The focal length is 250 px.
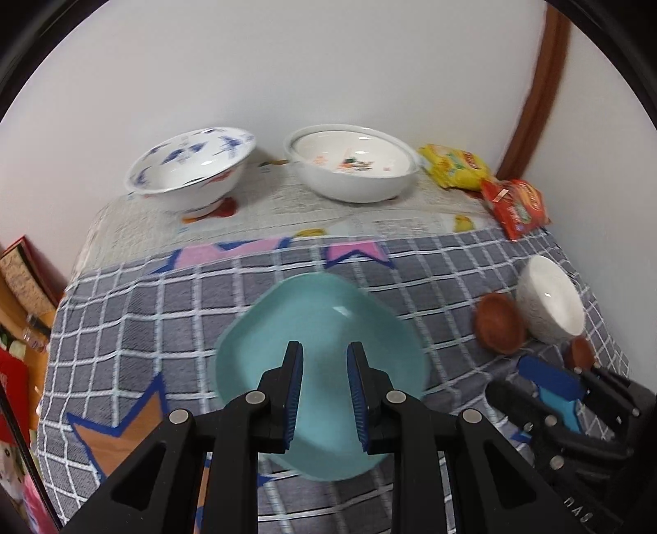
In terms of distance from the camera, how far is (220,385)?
0.16 meters

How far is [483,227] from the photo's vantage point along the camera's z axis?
347 millimetres

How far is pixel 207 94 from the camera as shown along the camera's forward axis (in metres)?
0.28

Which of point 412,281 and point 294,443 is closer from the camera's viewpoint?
point 294,443

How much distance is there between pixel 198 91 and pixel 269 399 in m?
0.42

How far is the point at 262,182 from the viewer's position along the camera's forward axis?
0.36 m

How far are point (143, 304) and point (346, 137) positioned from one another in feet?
1.30

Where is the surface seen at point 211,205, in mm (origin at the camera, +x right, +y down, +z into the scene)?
(-149, -106, 299)

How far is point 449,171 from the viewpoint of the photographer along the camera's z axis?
0.38 m

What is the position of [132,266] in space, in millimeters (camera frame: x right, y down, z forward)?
(-236, -23, 244)

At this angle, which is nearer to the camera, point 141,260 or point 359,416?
point 359,416

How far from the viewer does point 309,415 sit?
174 millimetres

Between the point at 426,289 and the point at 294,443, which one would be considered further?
the point at 426,289

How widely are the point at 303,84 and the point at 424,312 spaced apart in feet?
1.26

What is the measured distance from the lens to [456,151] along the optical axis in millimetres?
406

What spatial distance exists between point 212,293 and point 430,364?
219 millimetres

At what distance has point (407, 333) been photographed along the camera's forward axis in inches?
7.56

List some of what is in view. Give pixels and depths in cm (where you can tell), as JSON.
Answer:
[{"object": "large white bowl", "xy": [353, 169]}, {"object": "blue-patterned bowl", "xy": [193, 169], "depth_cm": 33.1}, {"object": "teal square plate", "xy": [320, 325], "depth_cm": 20.9}]
